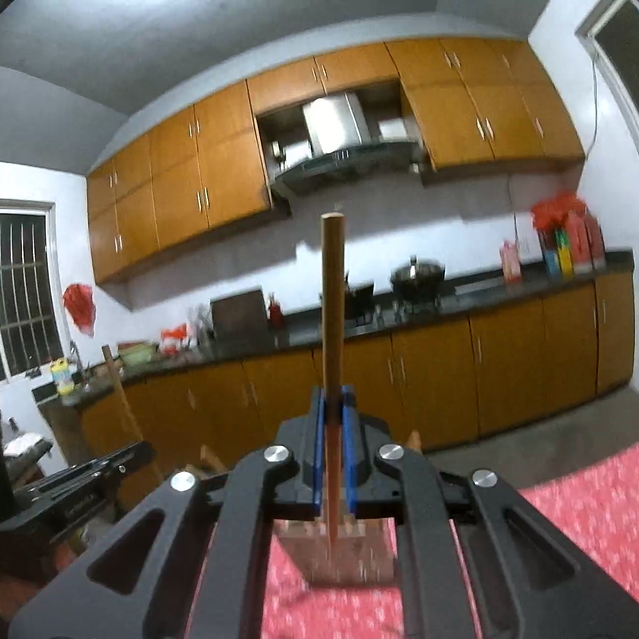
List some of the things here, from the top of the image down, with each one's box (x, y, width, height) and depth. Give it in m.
wooden kitchen cabinet: [315, 42, 83, 51], 1.350 m
wooden kitchen cabinet: [247, 57, 77, 58], 1.411 m
wooden kitchen cabinet: [194, 81, 60, 72], 1.496 m
wooden kitchen cabinet: [407, 82, 87, 88], 1.349 m
wooden kitchen cabinet: [468, 85, 76, 75], 1.280 m
range hood: [271, 93, 155, 105], 1.365 m
wooden kitchen cabinet: [149, 107, 48, 69], 1.578 m
wooden kitchen cabinet: [201, 128, 69, 99], 1.573 m
wooden kitchen cabinet: [113, 133, 38, 68], 1.654 m
wooden kitchen cabinet: [152, 155, 56, 93], 1.633 m
wooden kitchen cabinet: [116, 182, 43, 85], 1.737 m
red plastic bag: [63, 284, 33, 53], 1.617 m
wooden kitchen cabinet: [543, 285, 55, 128], 1.226 m
wooden kitchen cabinet: [470, 299, 77, 137], 1.295 m
wooden kitchen cabinet: [392, 319, 87, 130], 1.367 m
wooden kitchen cabinet: [243, 350, 76, 91], 1.495 m

